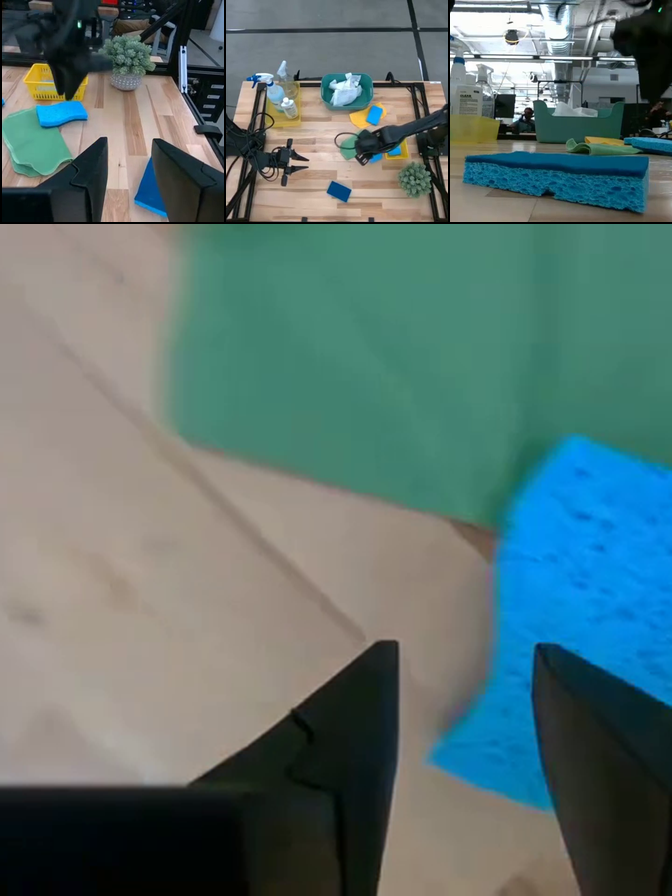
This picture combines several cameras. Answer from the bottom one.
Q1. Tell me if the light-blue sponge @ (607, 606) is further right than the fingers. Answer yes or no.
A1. yes

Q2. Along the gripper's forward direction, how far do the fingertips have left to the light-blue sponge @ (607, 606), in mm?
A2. 55

